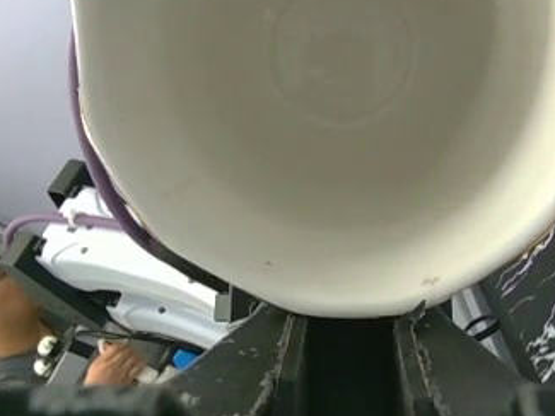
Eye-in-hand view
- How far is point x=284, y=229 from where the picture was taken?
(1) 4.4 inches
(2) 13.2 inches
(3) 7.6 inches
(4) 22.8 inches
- 1
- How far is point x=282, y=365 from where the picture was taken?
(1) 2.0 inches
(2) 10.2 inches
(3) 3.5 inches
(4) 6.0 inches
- 3
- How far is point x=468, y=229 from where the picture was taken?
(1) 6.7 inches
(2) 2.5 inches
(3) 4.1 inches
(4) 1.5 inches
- 3
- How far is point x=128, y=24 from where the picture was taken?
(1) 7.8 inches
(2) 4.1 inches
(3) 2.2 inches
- 2
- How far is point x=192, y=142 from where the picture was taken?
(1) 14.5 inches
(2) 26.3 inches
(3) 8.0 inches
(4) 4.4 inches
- 4
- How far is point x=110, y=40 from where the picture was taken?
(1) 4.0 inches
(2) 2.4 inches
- 1
